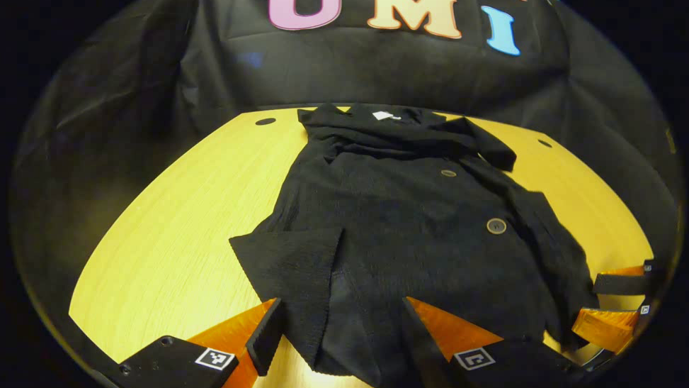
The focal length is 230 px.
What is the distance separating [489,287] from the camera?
12.5 centimetres

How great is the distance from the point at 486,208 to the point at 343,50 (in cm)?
71.8

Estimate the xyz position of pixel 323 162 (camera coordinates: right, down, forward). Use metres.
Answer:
(-0.026, -0.044, 0.270)

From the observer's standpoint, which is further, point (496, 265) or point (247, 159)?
point (247, 159)

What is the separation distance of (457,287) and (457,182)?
0.501ft

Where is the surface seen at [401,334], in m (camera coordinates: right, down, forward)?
(0.034, 0.093, 0.105)

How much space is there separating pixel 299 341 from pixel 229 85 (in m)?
0.90

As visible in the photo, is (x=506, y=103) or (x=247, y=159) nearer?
(x=247, y=159)

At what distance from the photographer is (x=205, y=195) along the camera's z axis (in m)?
0.25

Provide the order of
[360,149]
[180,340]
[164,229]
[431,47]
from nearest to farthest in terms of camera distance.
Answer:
[180,340] < [164,229] < [360,149] < [431,47]

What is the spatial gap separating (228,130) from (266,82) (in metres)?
0.35

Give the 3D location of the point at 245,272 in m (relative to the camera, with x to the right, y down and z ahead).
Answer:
(-0.077, 0.068, 0.153)

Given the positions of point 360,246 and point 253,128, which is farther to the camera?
point 253,128

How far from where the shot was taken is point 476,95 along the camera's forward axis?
0.67 meters

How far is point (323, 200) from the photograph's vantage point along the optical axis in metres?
0.21

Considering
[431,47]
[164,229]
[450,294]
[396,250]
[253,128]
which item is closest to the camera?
[450,294]

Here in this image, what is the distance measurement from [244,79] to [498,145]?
31.95 inches

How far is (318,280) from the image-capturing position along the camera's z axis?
0.14 metres

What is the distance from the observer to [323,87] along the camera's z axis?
2.272 feet

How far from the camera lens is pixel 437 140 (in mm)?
277

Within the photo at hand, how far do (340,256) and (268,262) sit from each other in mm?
56

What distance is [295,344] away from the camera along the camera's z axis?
109 mm

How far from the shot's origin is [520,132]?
50.3 centimetres
